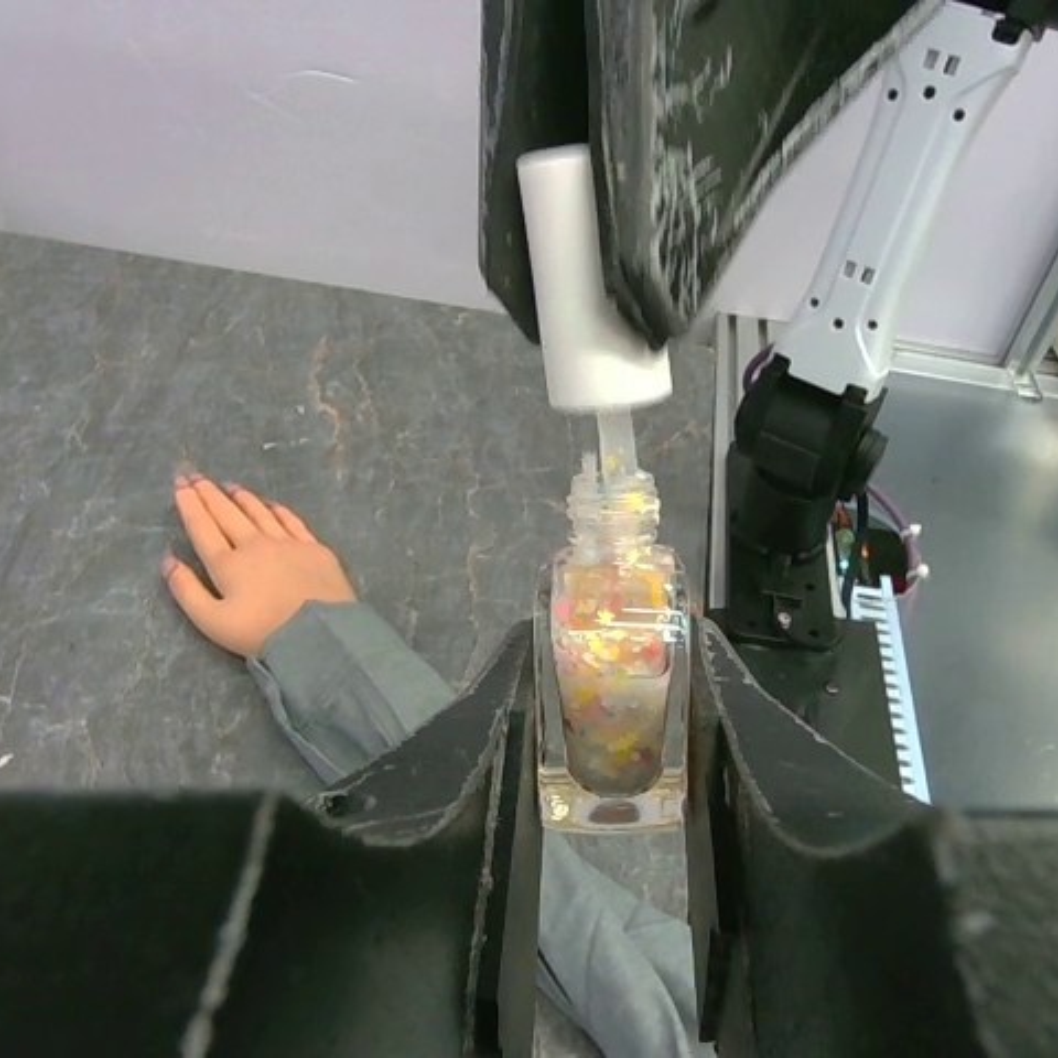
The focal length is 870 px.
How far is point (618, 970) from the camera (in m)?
0.355
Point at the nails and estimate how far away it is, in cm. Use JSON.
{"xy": [184, 481], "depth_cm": 55.1}
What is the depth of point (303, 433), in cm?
63.9
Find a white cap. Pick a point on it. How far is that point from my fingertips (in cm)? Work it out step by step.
Where the fingertips would meet: at (620, 639), depth ≈ 14.9 cm
White cap: at (578, 265), depth ≈ 10.2 cm
Ahead = object depth - fingertip depth = 10.2 - 14.9 = -4.7 cm
Right of the fingertips ≈ -0.4 cm
Down from the fingertips ≈ -5.0 cm
Total distance = √(ahead² + right² + down²) = √((-4.7)² + (-0.4)² + (-5.0)²) = 6.9 cm
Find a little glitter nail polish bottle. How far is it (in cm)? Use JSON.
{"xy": [613, 629], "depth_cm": 10.9}
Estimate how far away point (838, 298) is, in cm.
47.1
